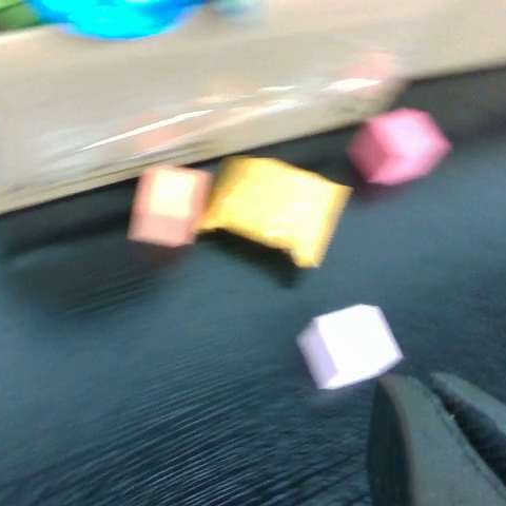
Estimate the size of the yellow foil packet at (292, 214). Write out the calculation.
True size ~ 9.4 cm
Edges: (216, 187), (335, 230)
Apparent size = sqrt((335 - 216)**2 + (230 - 187)**2) = 127 px
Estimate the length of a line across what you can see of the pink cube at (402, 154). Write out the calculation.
True size ~ 5.9 cm
Edges: (376, 117), (418, 176)
Apparent size = sqrt((418 - 376)**2 + (176 - 117)**2) = 72 px
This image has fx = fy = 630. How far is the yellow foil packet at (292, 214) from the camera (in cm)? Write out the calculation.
Distance from the camera = focal length * true size / apparent size = 630 * 9.4 / 127 = 46.6 cm
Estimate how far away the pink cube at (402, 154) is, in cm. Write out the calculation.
Distance from the camera = focal length * true size / apparent size = 630 * 5.9 / 72 = 51.6 cm
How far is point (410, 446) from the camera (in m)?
0.087
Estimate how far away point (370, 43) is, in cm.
42.4
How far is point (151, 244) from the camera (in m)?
0.451
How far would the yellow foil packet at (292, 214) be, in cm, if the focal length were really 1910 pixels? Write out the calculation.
Distance from the camera = focal length * true size / apparent size = 1910 * 9.4 / 127 = 141.4 cm
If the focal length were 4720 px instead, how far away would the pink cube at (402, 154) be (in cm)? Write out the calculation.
Distance from the camera = focal length * true size / apparent size = 4720 * 5.9 / 72 = 386.8 cm
